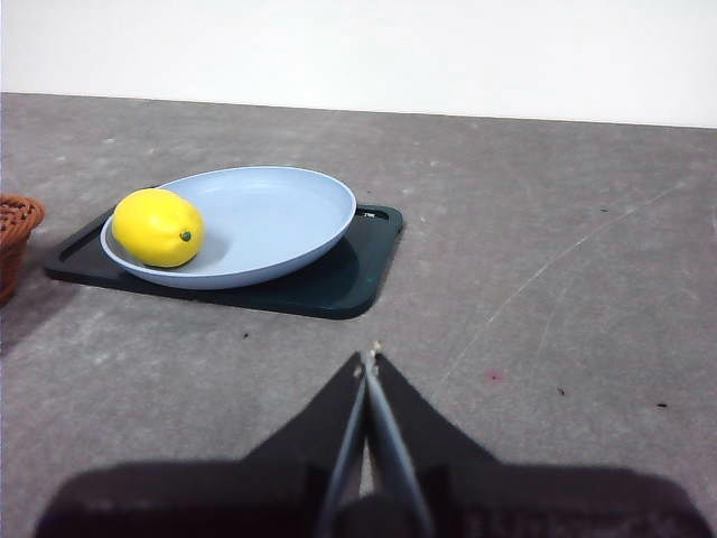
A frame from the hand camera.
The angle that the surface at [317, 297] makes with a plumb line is 88°.
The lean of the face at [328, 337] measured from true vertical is 90°.
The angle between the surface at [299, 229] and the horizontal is 8°.
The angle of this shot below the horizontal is 33°.
